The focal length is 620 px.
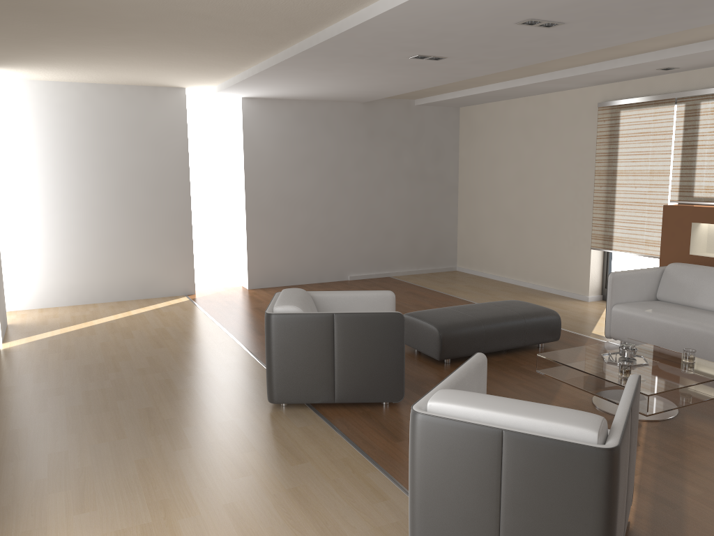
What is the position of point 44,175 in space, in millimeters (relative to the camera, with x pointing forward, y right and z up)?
(7073, -3577, 1057)

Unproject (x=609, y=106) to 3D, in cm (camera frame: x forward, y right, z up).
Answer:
(690, 282, 180)

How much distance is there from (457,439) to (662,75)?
5536mm

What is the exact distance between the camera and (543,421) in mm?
2161

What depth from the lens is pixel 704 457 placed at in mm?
3386

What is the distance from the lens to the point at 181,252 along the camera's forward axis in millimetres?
7875

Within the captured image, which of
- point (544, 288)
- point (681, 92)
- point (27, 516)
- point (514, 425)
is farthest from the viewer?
point (544, 288)

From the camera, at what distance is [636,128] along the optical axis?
21.7 ft

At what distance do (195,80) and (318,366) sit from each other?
4373 millimetres

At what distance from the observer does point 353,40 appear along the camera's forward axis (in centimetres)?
453

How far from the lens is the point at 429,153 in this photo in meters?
9.30

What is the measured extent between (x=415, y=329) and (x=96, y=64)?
156 inches

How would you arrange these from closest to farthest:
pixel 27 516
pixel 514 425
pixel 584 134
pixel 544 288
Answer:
pixel 514 425
pixel 27 516
pixel 584 134
pixel 544 288

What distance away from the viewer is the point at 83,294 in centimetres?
743

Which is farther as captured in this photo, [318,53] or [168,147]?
[168,147]

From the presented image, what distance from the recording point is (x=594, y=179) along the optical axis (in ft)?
23.6

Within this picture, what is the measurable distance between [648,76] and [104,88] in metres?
6.03

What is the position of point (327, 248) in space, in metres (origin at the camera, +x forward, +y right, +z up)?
(8.77, -0.42, 0.27)

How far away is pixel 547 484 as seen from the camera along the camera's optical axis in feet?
6.96

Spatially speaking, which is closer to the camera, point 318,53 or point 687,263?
point 318,53

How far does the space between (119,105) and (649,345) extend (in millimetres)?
6212

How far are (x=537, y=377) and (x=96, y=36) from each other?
426 cm

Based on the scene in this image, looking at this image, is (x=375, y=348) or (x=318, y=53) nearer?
(x=375, y=348)
